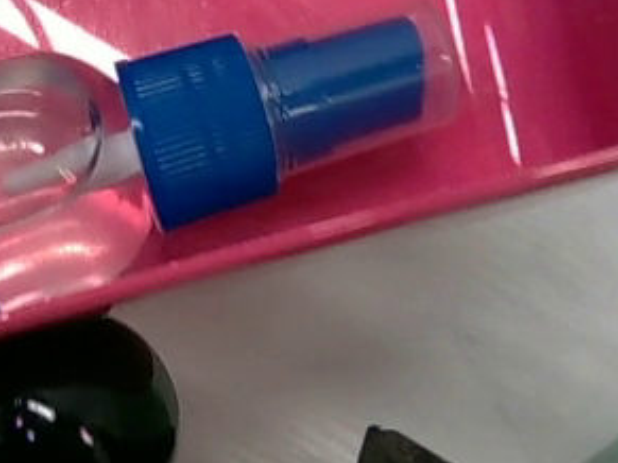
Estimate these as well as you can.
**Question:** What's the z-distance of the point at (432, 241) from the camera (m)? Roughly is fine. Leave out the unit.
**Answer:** 0.24

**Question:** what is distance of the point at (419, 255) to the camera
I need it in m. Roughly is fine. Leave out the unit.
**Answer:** 0.23

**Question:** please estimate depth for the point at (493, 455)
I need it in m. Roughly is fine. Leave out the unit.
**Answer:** 0.22

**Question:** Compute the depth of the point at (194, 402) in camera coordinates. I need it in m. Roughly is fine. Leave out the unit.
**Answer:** 0.22

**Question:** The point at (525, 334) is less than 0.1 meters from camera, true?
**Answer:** no

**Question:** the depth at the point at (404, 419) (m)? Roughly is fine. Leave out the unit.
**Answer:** 0.22

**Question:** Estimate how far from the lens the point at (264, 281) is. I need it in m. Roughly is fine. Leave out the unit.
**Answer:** 0.23

